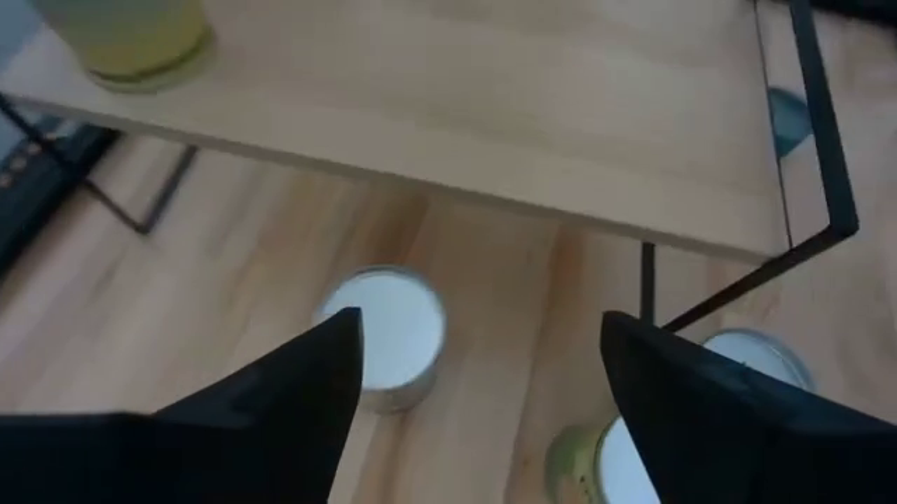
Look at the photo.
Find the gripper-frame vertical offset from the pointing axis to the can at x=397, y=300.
Down 51 mm
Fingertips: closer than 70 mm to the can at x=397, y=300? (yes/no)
No
